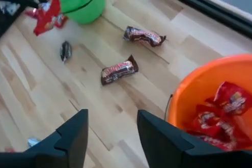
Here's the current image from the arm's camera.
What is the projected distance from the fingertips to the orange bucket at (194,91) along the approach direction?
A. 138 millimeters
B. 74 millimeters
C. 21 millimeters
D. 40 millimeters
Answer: A
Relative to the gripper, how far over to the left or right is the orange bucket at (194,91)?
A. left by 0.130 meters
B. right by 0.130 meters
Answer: B
